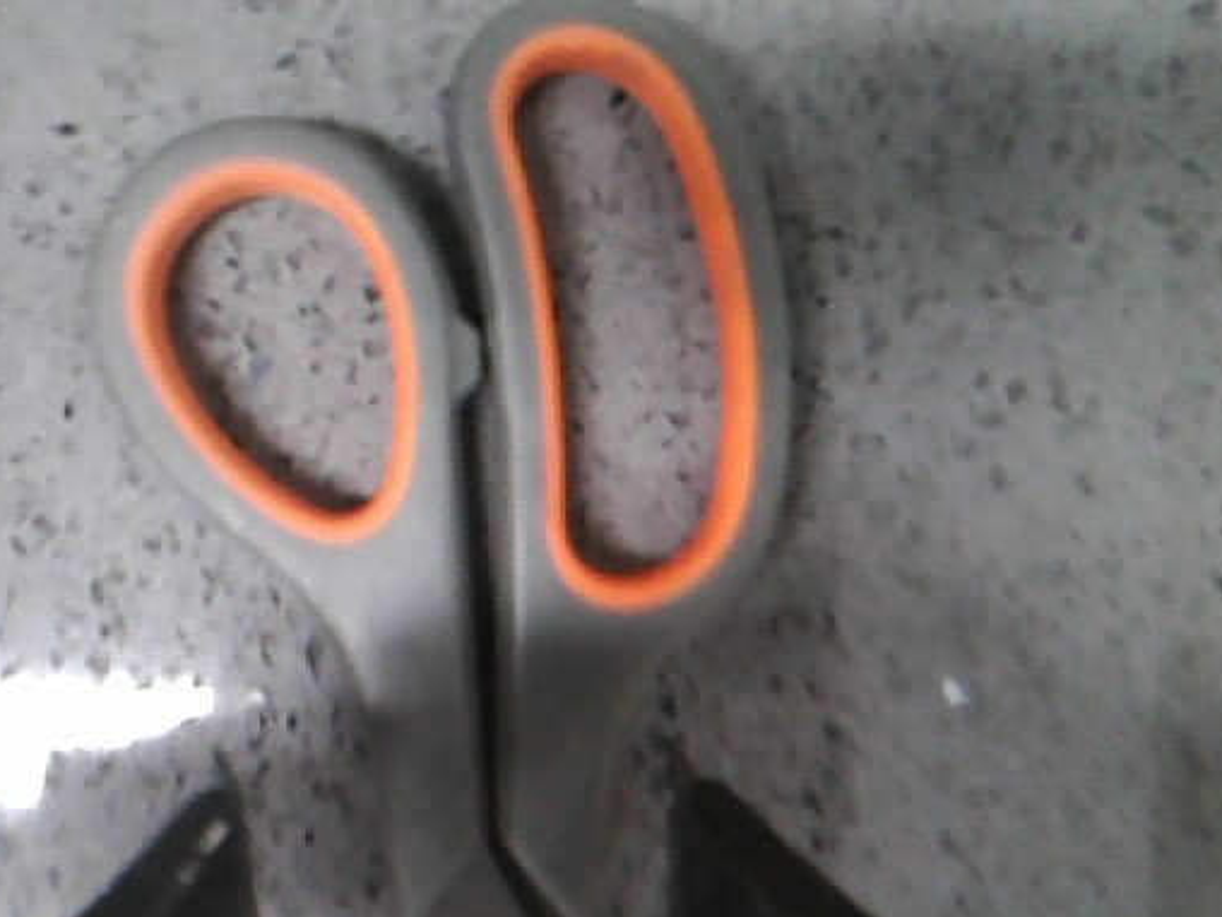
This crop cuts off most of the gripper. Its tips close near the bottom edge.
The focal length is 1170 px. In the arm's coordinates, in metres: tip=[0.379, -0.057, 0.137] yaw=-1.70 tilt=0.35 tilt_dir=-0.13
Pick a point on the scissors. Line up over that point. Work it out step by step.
Scissors: at (470, 530)
Going straight down, the gripper lands at: (483, 835)
Offset right in the image ~ 0.000 m
Offset up in the image ~ 0.034 m
Image right, in the arm's axes = (cos(yaw), sin(yaw)) = (cos(-1.70), sin(-1.70)) = (-0.129, -0.992)
Image up, in the arm's axes = (-sin(yaw), cos(yaw)) = (0.992, -0.129)
Move = offset right * image right + offset up * image up = 0.000 * (-0.129, -0.992) + 0.034 * (0.992, -0.129) = (0.034, -0.004) m
Goal = tip + move = (0.379, -0.057) + (0.034, -0.004) = (0.413, -0.061) m
Length of the move = sqrt(0.034**2 + (-0.004)**2) = 0.034 m
Lined up to begin with (within 0.02 m)? 0.034 >= 0.02, so no
